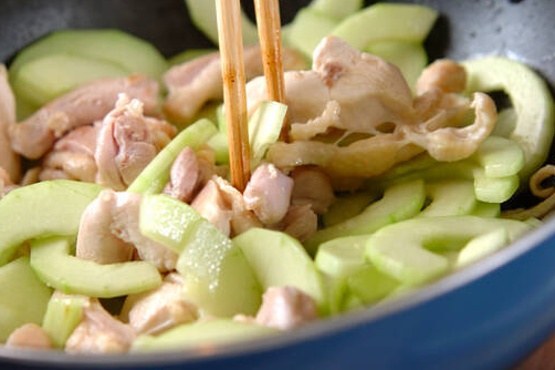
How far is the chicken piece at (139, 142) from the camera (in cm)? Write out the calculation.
Edges: (151, 117), (97, 183)
True span: about 2.7 cm
Span in the image = sqrt((151 - 97)^2 + (183 - 117)^2) = 85 px
Focal length: about 2390 px
Distance = focal length * true span / span in the image = 2390 * 2.7 / 85 = 75.9 cm
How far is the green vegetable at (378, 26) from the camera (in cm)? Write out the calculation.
Edges: (332, 32), (437, 19)
True span: about 3.3 cm
Span in the image = sqrt((437 - 332)^2 + (32 - 19)^2) = 106 px
Distance = focal length * true span / span in the image = 2390 * 3.3 / 106 = 74.4 cm
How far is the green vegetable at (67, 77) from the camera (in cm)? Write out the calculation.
Edges: (20, 99), (118, 65)
True span: about 3.5 cm
Span in the image = sqrt((118 - 20)^2 + (99 - 65)^2) = 104 px
Distance = focal length * true span / span in the image = 2390 * 3.5 / 104 = 80.4 cm
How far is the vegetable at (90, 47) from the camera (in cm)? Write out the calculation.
Edges: (16, 55), (166, 64)
True span: about 4.9 cm
Span in the image = sqrt((166 - 16)^2 + (64 - 55)^2) = 150 px
Distance = focal length * true span / span in the image = 2390 * 4.9 / 150 = 78.1 cm
